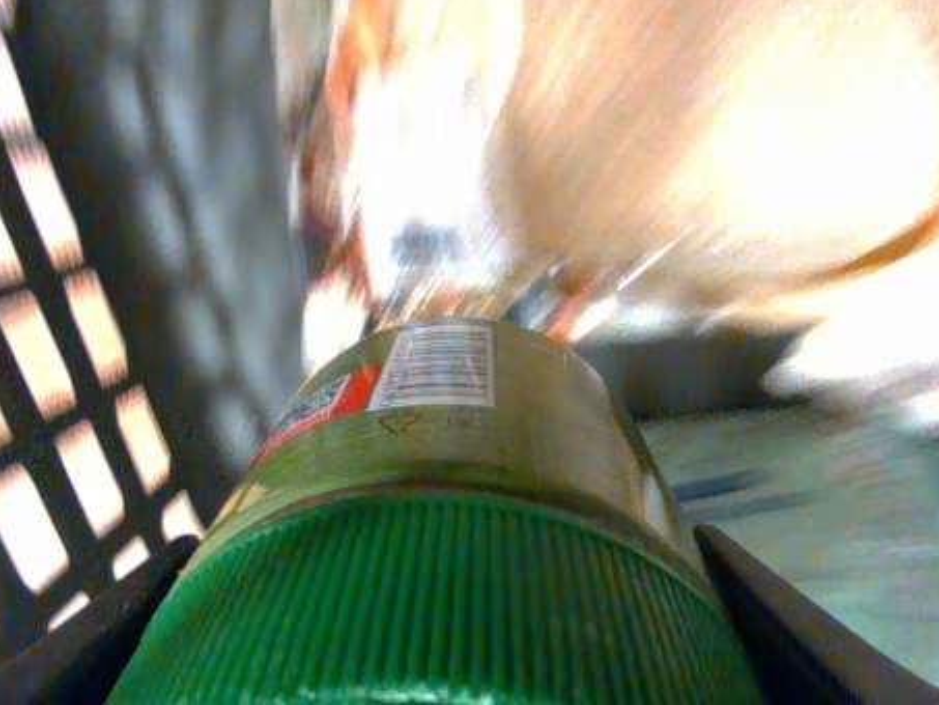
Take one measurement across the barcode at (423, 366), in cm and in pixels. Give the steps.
Physical size ≈ 1.5 cm
Edges: (385, 368), (492, 364)
Apparent size = √((492 − 385)² + (368 − 364)²) = 107 px
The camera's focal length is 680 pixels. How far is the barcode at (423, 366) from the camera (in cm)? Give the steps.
Depth = focal length × physical size / apparent size = 680 × 1.5 / 107 = 9.5 cm
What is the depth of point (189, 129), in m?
0.19
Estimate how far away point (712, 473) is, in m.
0.17
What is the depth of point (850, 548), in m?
0.15
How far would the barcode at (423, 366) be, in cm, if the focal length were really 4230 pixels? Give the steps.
Depth = focal length × physical size / apparent size = 4230 × 1.5 / 107 = 59.3 cm
